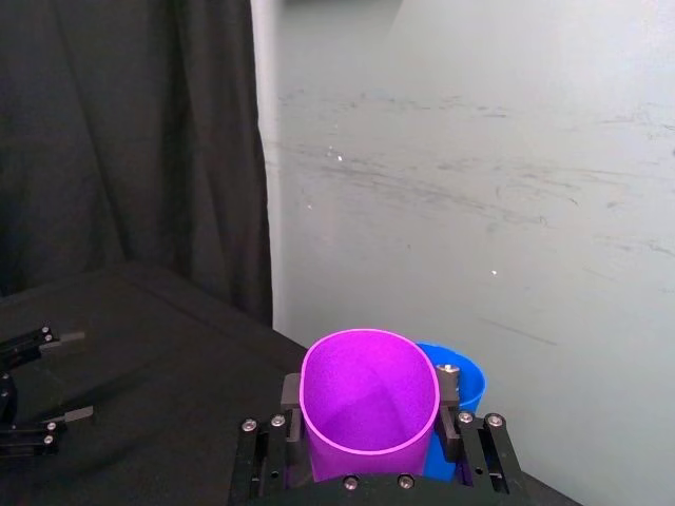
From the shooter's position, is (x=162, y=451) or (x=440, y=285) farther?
(x=440, y=285)

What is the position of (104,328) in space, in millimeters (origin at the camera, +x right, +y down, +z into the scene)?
(-331, 107, 590)

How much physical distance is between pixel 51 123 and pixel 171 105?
19.5 centimetres

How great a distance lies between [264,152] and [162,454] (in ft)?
2.18

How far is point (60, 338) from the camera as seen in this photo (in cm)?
35.5

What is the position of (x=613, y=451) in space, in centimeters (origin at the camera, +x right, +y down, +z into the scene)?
(41.5, 29.7, 61.7)

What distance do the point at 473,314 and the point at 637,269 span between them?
0.821 ft

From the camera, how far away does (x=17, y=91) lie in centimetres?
61.0

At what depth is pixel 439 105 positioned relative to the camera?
628mm

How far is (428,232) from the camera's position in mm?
710

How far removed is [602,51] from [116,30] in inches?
27.49

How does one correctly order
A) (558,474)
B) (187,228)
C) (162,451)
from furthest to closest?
(187,228) → (558,474) → (162,451)

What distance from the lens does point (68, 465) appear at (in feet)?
1.25

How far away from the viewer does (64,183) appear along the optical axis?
69.0 centimetres

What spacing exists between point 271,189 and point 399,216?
0.34 metres

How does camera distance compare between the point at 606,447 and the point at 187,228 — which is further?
the point at 187,228

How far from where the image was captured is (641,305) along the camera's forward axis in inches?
20.89

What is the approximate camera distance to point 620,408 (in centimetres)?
58.9

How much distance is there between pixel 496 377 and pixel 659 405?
8.86 inches

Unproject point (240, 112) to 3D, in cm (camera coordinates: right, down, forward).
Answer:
(-18.9, -28.0, 81.9)

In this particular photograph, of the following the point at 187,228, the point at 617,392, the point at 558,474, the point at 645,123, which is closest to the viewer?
the point at 645,123

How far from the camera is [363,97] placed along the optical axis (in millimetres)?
712

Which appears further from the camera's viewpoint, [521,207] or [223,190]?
[223,190]
